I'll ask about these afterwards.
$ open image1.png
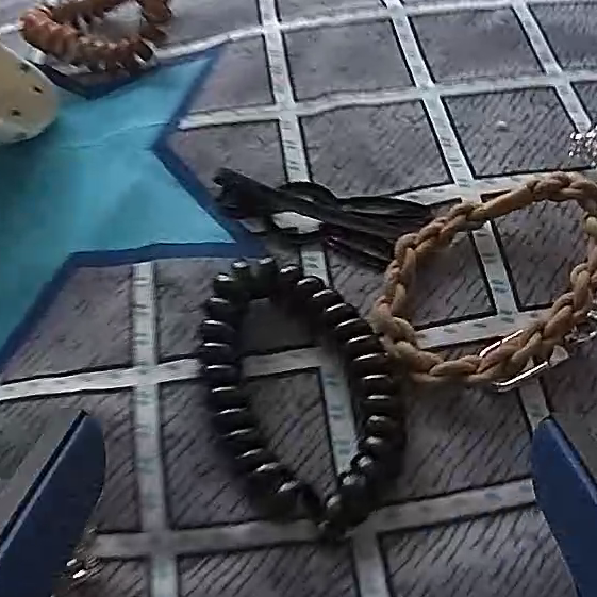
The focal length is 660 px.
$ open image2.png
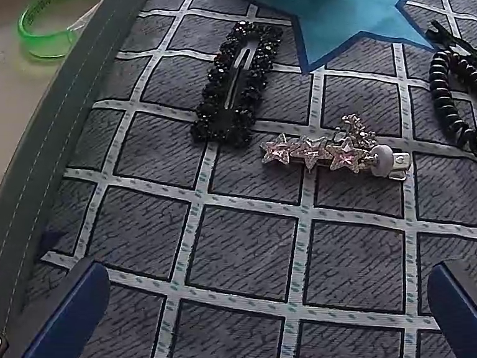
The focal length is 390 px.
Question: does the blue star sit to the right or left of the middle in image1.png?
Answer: Left

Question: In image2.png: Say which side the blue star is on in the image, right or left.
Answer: Right

